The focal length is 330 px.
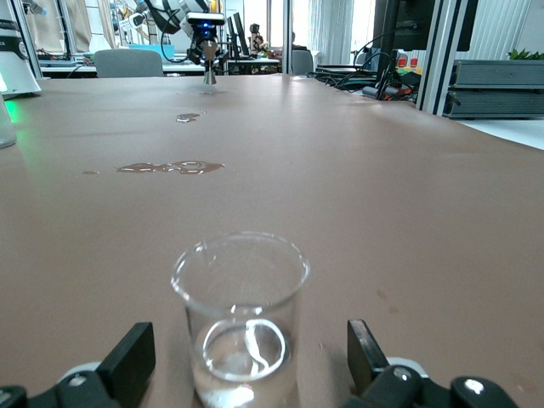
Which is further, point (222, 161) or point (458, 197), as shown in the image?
point (222, 161)

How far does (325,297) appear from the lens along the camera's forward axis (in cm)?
19.6

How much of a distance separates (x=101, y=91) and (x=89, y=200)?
911 mm

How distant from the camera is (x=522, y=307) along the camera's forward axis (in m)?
0.189

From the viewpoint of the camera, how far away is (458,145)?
48.5 centimetres

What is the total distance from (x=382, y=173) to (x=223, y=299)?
10.39 inches

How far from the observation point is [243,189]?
0.343 meters

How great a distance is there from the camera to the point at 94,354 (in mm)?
159

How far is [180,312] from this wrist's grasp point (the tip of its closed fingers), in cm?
4.7

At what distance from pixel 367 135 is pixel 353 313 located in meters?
0.421

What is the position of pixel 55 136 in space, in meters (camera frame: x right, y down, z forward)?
(-0.359, -0.113, 0.536)

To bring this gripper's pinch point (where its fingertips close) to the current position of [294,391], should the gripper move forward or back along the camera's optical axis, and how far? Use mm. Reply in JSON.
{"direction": "back", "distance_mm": 21}

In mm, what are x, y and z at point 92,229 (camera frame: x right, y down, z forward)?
(-147, 20, 264)

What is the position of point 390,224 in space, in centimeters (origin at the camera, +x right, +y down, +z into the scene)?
(9.8, 1.6, 27.7)

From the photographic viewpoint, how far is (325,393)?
142 millimetres

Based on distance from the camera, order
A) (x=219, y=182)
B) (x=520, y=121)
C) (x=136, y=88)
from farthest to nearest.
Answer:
1. (x=136, y=88)
2. (x=520, y=121)
3. (x=219, y=182)

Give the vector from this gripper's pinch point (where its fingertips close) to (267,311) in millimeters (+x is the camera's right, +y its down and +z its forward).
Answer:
(7, 0, 22)

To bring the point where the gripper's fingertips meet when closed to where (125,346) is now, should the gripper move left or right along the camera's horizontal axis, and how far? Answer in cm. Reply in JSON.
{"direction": "left", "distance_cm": 4.6}

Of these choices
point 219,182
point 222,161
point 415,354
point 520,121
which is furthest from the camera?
point 520,121

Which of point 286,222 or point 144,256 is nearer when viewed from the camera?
point 144,256

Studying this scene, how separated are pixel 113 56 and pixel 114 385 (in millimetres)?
2702

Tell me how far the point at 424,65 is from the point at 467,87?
0.124 m

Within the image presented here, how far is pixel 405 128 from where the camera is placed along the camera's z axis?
0.589 metres

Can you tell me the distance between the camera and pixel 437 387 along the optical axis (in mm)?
104

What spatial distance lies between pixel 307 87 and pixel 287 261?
1089 millimetres

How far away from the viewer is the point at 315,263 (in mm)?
226

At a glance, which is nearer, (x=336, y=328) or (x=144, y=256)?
(x=336, y=328)
